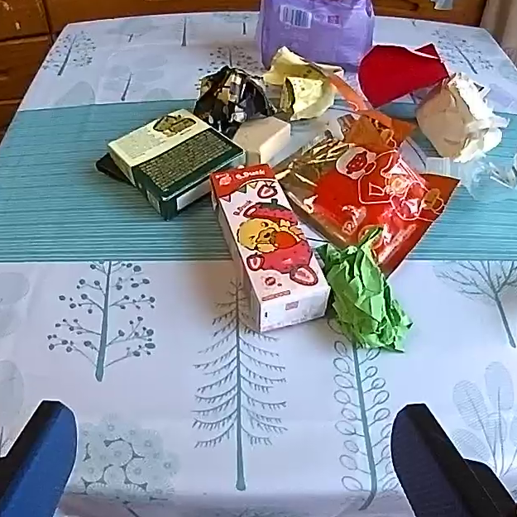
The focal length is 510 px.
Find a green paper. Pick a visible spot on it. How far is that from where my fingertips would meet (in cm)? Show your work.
Where the fingertips would meet: pixel (217, 403), depth: about 13.1 cm
Green paper: pixel (367, 310), depth: about 35.7 cm
Forward = object depth - fingertip depth = 35.7 - 13.1 = 22.6 cm
Right of the fingertips: about 10.7 cm
Down from the fingertips: about -0.5 cm
Distance = sqrt(forward^2 + right^2 + down^2) = sqrt(22.6^2 + 10.7^2 + (-0.5)^2) = 25.0 cm
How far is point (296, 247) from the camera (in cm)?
39.4
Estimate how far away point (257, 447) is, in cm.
33.9
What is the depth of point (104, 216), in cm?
48.8
